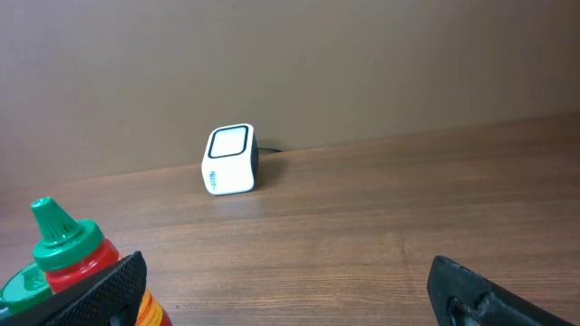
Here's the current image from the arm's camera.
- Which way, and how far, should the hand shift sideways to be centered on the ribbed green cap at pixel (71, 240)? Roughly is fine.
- Roughly 14cm left.
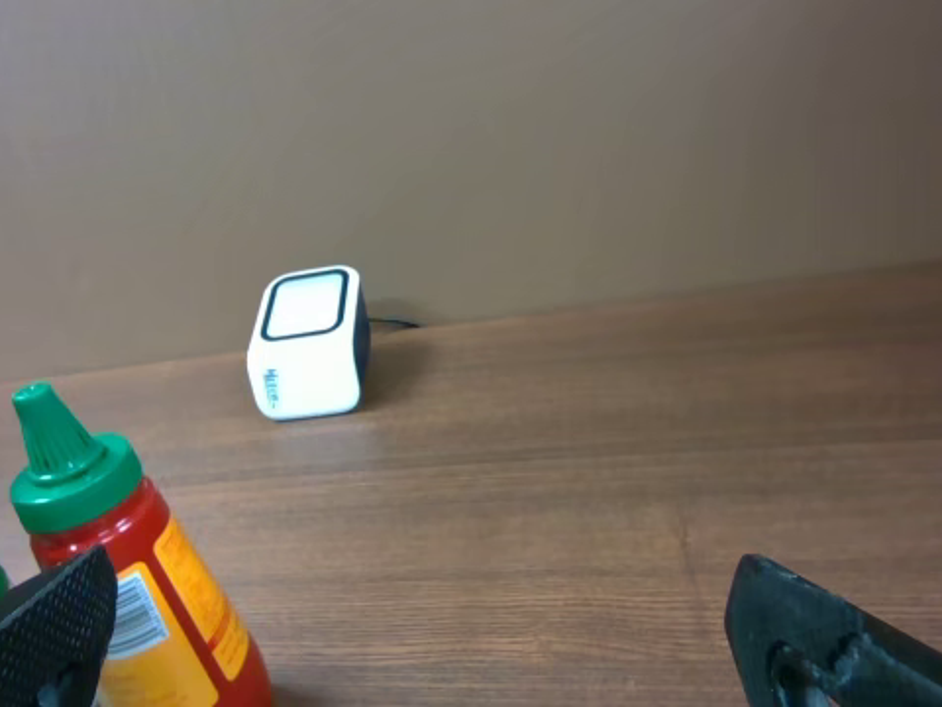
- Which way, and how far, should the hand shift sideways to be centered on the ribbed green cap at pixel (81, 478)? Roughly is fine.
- Roughly 11cm left.
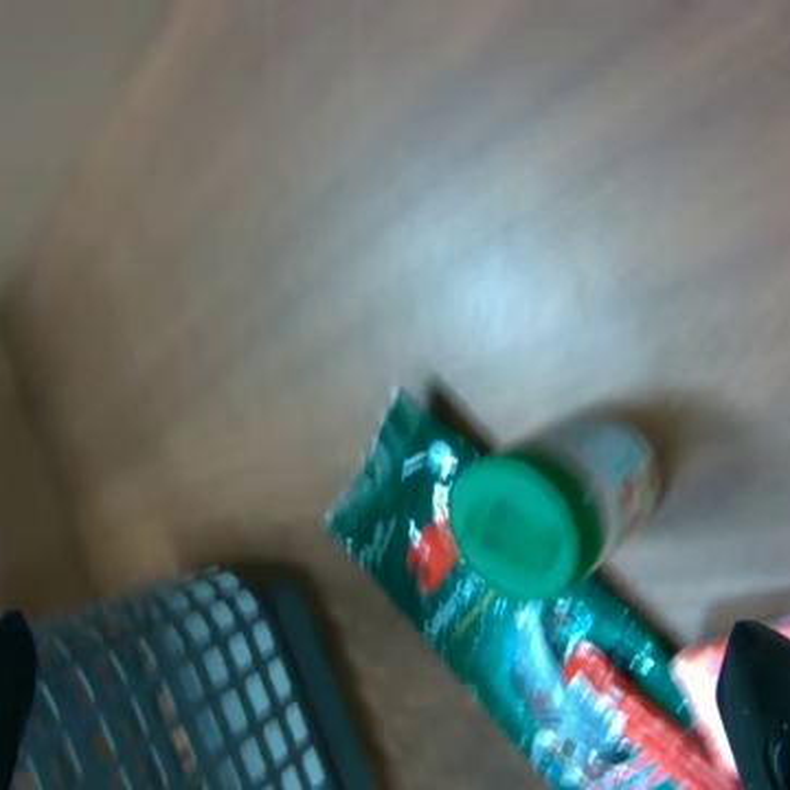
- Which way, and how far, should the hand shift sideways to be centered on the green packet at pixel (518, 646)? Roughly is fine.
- Roughly 8cm right.
